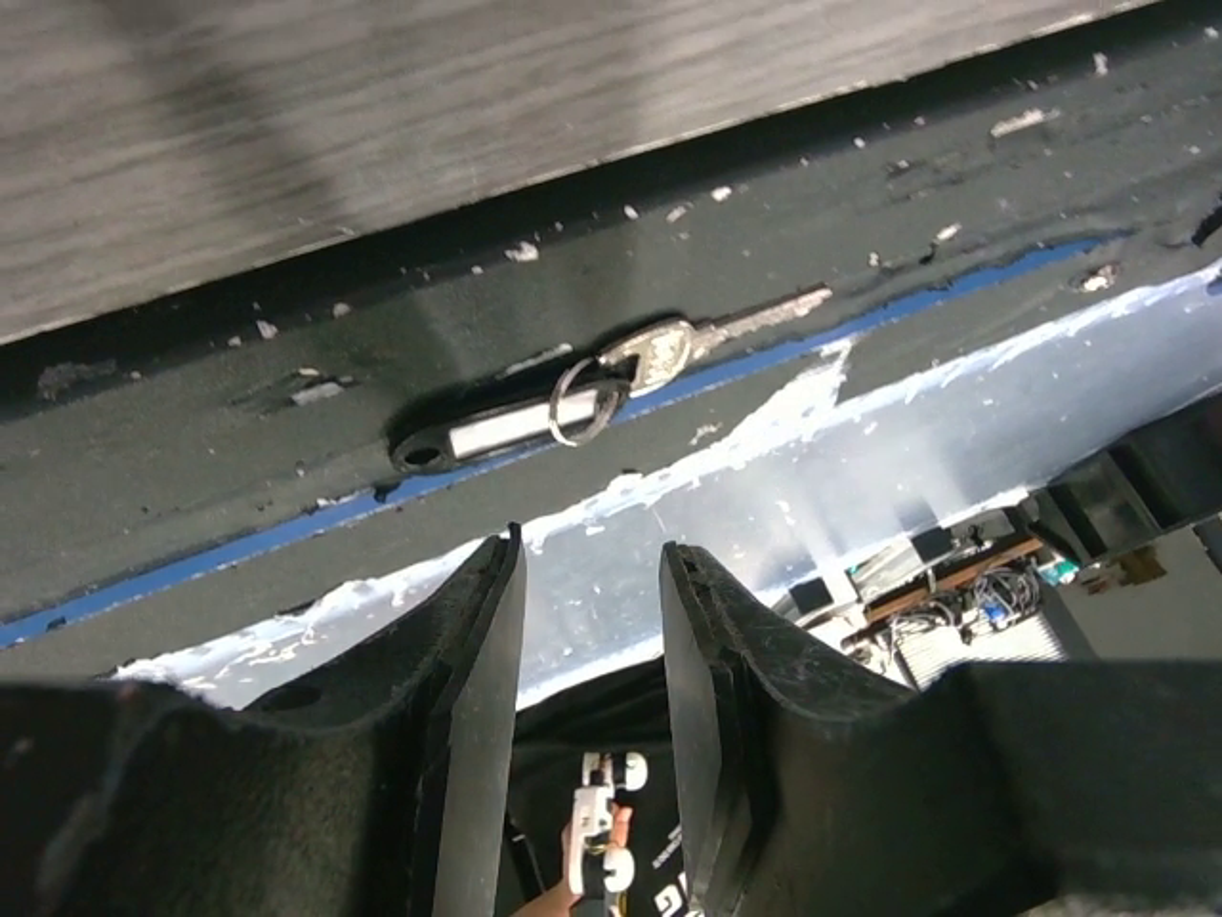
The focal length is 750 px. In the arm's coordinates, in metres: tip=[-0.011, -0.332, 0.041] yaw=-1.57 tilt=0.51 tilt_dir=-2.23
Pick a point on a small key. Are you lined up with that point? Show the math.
Small key: pixel (673, 344)
Going straight down, the gripper lands at: (545, 442)
Error right in the image: about 0.029 m
Error up in the image: about 0.019 m
Image right, in the arm's axes = (cos(yaw), sin(yaw)) = (cos(-1.57), sin(-1.57)) = (0.001, -1.000)
Image up, in the arm's axes = (-sin(yaw), cos(yaw)) = (1.000, 0.001)
Move = error right * image right + error up * image up = 0.029 * (0.001, -1.000) + 0.019 * (1.000, 0.001) = (0.019, -0.029) m
Target = tip + move = (-0.011, -0.332) + (0.019, -0.029) = (0.008, -0.361) m
Length of the move = sqrt(0.019^2 + (-0.029)^2) = 0.035 m
Lined up (within 0.02 m)? 0.035 >= 0.02, so no
